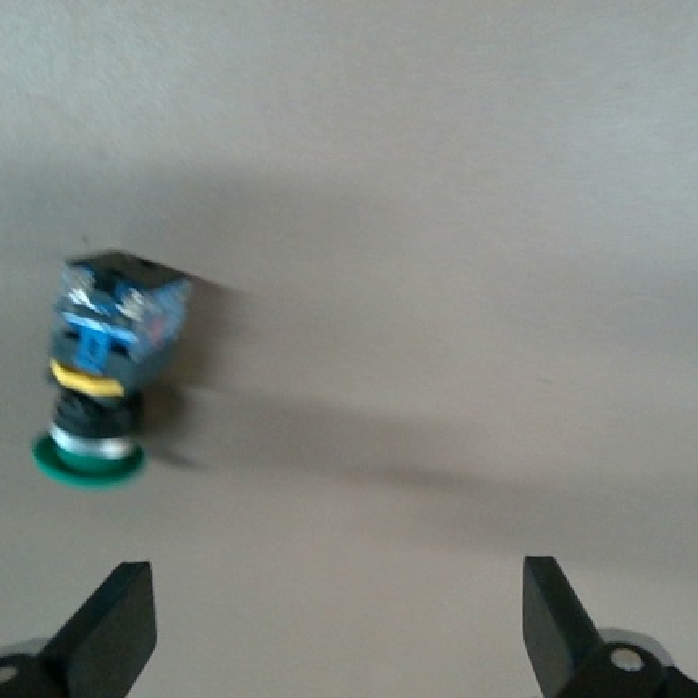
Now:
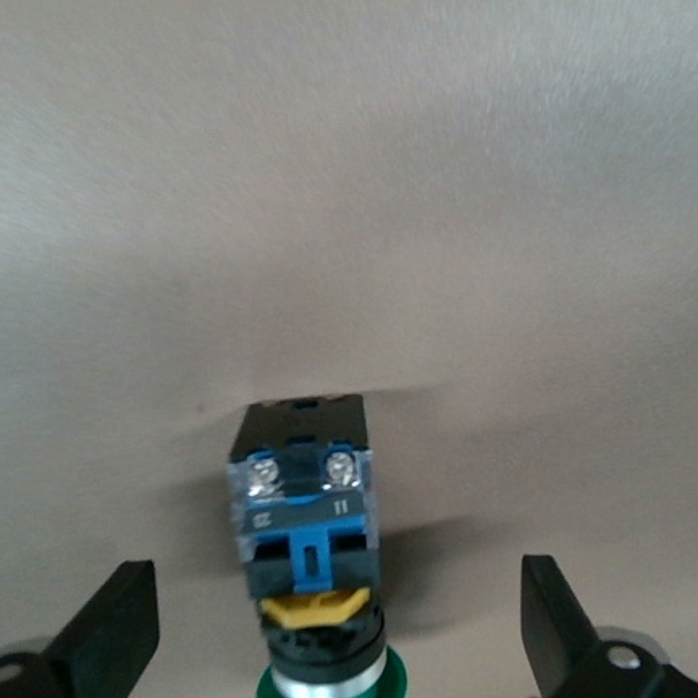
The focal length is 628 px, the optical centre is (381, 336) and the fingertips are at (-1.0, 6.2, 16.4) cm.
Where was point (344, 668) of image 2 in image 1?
[93, 433]
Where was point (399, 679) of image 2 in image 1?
[137, 468]
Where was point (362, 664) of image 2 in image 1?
[105, 436]
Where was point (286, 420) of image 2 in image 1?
[122, 263]
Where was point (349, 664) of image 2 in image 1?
[97, 433]
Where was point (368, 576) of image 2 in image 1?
[122, 376]
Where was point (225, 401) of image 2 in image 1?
[101, 241]
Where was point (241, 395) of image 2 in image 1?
[113, 242]
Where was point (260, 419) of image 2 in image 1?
[110, 257]
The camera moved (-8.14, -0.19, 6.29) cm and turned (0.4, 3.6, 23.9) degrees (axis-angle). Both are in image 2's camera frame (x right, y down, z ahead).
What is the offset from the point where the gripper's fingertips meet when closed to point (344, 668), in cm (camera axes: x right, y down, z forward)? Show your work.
Same point in image 1: (93, 433)
Lens distortion: small
Corrected for the turn = (93, 433) rotated by (-0.4, -3.6, -23.9) degrees = (112, 560)
Shift in x = 112 - 344 = -232 px
Pixels from centre = 112 - 381 = -269 px
Depth = (focal length * move right - pixels from centre * move ahead) / shift = (628 * (-8.14) - (-269) * 6.29) / (-232) = (-5111.92 - (-1692.01)) / (-232) = -3419.91 / (-232) = 14.7 cm
Right of the camera = (x - centre x) * depth / focal length = (344 - 381) * 14.7 / 628 = -0.9 cm
Down from the camera = (y - centre y) * depth / focal length = (668 - 336) * 14.7 / 628 = 7.8 cm
From the fingertips = (right, down, depth) - fingertips = (-0.9, 7.8, 14.7) - (-1.0, 6.2, 16.4) = (0.1, 1.6, -1.7) cm
Would closing now pinch that exact spot? maybe
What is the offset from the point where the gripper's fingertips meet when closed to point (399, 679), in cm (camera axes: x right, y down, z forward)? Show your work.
Same point in image 1: (137, 468)
Lens distortion: small
Corrected for the turn = (137, 468) rotated by (-0.4, -3.6, -23.9) degrees = (169, 574)
Shift in x = 169 - 399 = -230 px
Pixels from centre = 169 - 381 = -212 px
Depth = (focal length * move right - pixels from centre * move ahead) / shift = (628 * (-8.14) - (-212) * 6.29) / (-230) = (-5111.92 - (-1333.48)) / (-230) = -3778.44 / (-230) = 16.4 cm
Right of the camera = (x - centre x) * depth / focal length = (399 - 381) * 16.4 / 628 = 0.5 cm
Down from the camera = (y - centre y) * depth / focal length = (679 - 336) * 16.4 / 628 = 9.0 cm
From the fingertips = (right, down, depth) - fingertips = (0.5, 9.0, 16.4) - (-1.0, 6.2, 16.4) = (1.5, 2.8, 0.0) cm
Would closing now pinch that exact spot? no
